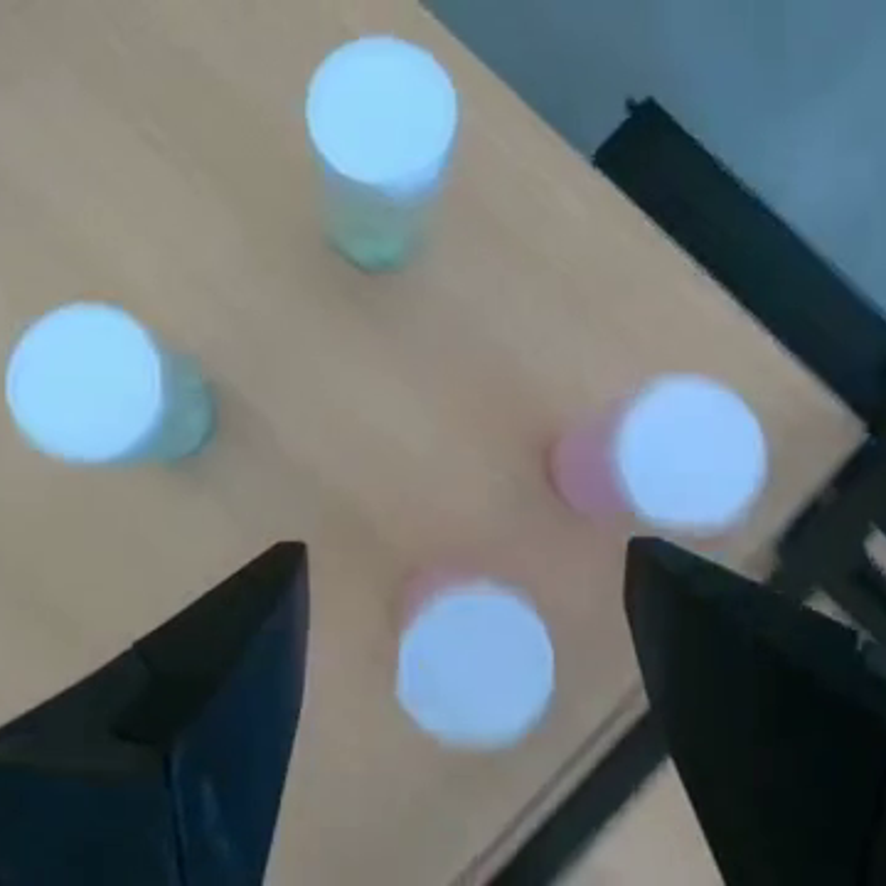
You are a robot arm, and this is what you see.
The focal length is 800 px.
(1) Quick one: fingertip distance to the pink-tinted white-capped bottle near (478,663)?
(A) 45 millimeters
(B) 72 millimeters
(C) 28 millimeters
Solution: (C)
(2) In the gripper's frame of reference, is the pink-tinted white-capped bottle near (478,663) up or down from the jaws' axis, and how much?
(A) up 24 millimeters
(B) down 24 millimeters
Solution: (B)
